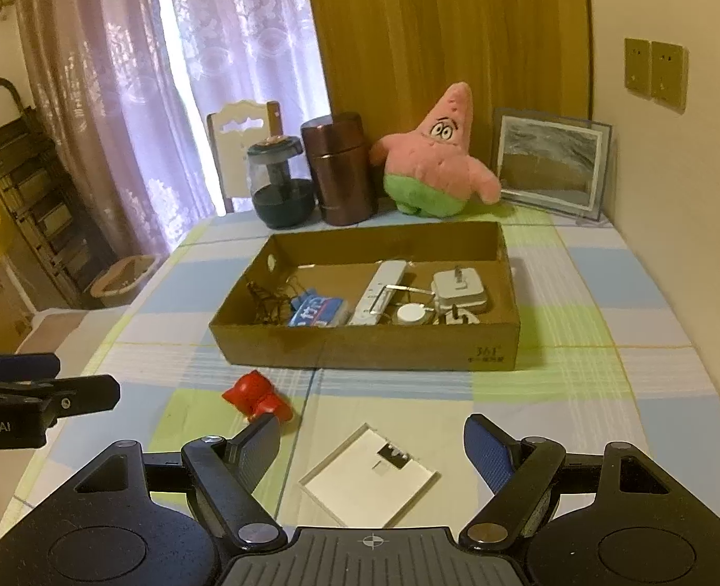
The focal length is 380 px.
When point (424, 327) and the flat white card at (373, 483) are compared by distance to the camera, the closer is the flat white card at (373, 483).
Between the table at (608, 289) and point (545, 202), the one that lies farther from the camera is point (545, 202).
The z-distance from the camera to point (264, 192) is 71.8 cm.
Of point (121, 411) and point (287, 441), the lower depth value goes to point (287, 441).
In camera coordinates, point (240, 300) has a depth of 48.6 cm.
